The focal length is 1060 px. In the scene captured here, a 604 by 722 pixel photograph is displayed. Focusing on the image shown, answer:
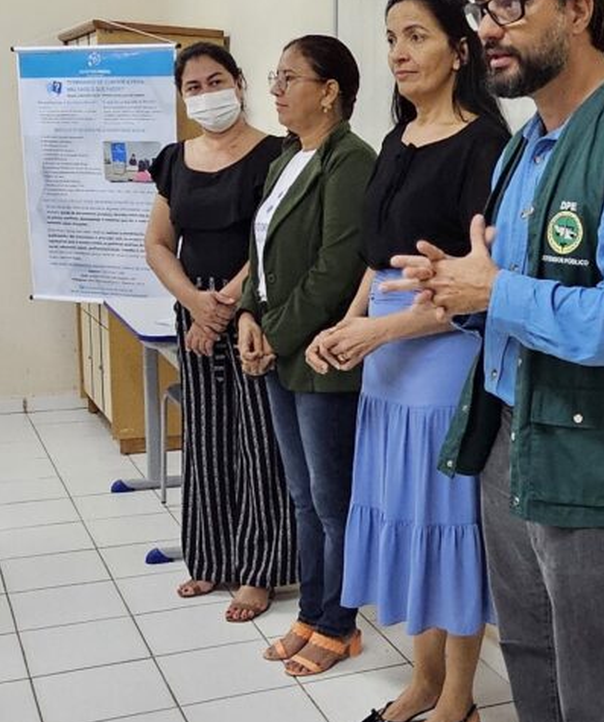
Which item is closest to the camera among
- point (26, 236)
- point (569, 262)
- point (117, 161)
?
point (569, 262)

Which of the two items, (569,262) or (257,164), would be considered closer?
(569,262)

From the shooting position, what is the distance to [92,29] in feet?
15.0

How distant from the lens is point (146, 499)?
4.18m

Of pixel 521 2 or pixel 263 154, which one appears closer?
pixel 521 2

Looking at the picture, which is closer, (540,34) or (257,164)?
(540,34)

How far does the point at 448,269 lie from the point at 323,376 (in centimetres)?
93

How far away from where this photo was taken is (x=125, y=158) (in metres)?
4.01

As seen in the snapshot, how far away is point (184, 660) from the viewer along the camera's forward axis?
2.83 metres

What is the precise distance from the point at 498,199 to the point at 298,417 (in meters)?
1.01

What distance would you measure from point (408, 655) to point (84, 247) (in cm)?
212

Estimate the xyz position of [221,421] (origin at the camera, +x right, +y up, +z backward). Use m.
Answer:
(-0.24, -0.18, -3.18)

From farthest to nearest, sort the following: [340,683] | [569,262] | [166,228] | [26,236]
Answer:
1. [26,236]
2. [166,228]
3. [340,683]
4. [569,262]

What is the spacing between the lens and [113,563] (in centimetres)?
351

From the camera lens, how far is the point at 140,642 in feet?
9.63

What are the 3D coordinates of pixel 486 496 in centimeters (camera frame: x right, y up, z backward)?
(34, -25, -190)

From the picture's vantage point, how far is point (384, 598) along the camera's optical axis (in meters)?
2.29

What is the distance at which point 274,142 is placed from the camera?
9.54ft

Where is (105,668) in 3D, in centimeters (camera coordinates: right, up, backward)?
(-51, -81, -280)

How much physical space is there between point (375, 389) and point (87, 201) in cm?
221

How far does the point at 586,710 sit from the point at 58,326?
4.35 m

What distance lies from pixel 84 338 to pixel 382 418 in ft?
10.9

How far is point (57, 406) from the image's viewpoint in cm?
557
